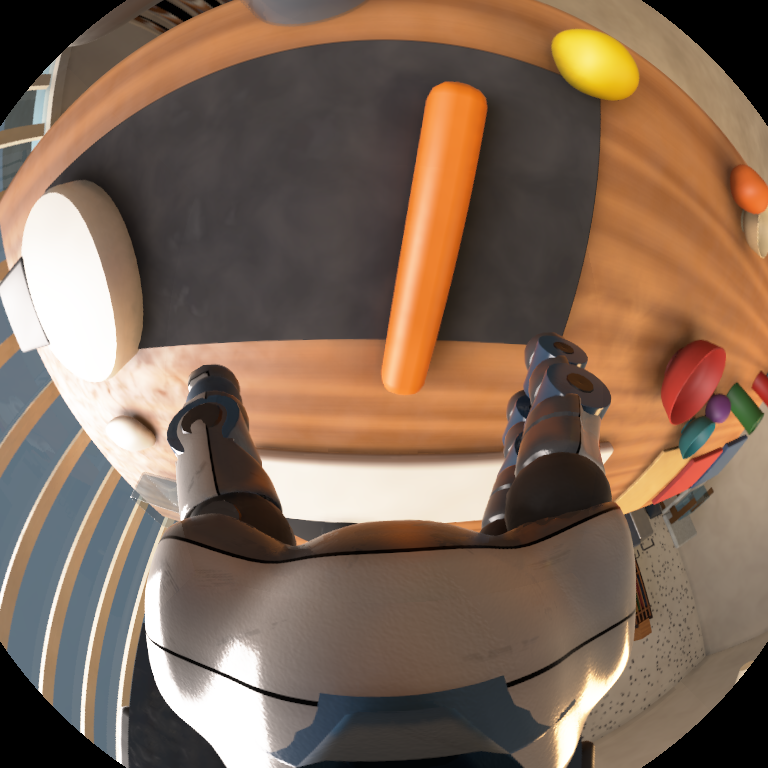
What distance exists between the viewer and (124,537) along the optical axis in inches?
17.77

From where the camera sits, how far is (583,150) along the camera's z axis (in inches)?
4.15

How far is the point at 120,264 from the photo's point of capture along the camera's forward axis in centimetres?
13.5

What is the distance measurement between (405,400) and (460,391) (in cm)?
5.1

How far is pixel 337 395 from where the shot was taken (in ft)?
0.82

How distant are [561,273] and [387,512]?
340mm

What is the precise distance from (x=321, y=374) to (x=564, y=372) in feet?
0.64

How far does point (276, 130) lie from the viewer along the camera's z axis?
111mm

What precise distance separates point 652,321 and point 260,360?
390 millimetres

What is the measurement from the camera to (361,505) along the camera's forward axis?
338 mm

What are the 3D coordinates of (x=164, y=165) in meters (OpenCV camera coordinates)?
(-0.158, -0.157, 0.110)

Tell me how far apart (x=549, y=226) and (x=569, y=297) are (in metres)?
0.06

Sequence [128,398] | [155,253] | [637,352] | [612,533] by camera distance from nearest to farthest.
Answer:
1. [612,533]
2. [155,253]
3. [637,352]
4. [128,398]

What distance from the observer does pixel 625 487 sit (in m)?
0.41

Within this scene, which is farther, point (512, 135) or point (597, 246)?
point (597, 246)

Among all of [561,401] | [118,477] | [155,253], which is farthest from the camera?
[118,477]

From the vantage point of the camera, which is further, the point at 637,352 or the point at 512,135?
the point at 637,352

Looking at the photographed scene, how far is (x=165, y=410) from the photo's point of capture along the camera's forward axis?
0.27 m

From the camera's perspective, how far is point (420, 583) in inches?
1.06

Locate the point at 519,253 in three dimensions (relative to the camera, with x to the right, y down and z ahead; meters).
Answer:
(0.092, -0.089, 0.160)

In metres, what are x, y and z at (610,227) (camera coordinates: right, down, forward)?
(0.178, -0.123, 0.143)

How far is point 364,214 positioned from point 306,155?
0.179 ft

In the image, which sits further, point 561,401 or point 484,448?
point 484,448
